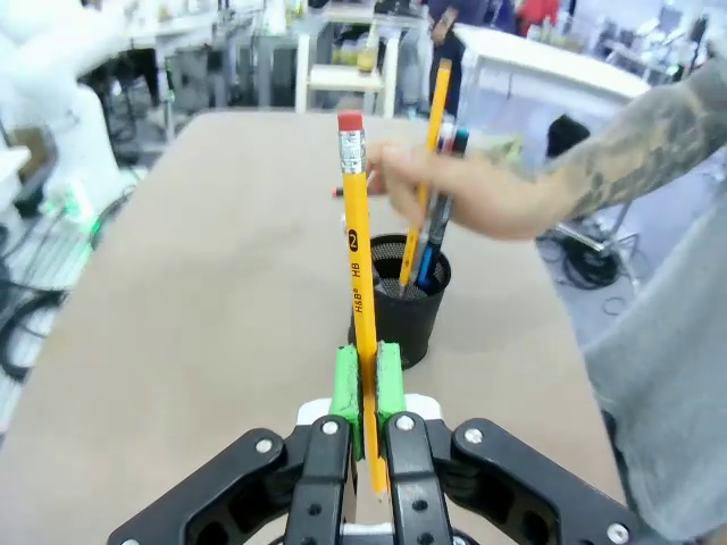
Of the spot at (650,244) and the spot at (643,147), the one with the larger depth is the spot at (650,244).
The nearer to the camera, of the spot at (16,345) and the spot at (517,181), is the spot at (517,181).
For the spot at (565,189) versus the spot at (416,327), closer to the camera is the spot at (565,189).
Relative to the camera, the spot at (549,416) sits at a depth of 34.9 centimeters.
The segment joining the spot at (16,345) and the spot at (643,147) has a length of 84.3 centimeters.
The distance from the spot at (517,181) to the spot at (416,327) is 14.7 centimeters.
